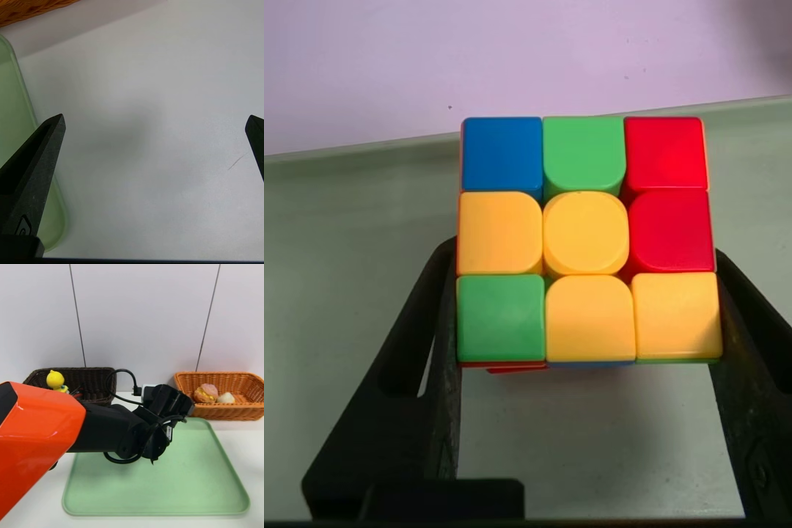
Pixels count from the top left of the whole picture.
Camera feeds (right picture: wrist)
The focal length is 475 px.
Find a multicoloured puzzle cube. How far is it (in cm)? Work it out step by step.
Position in the image: (585, 235)
Edges: (458, 245), (712, 243)
Size in pixels = √((712 - 458)² + (245 - 243)²) = 254 px
Actual size ≈ 5.6 cm
Distance from the camera = focal length · actual size / size in pixels = 475 · 5.6 / 254 = 10.5 cm
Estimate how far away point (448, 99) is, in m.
0.176
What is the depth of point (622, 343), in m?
0.097
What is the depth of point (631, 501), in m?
0.141
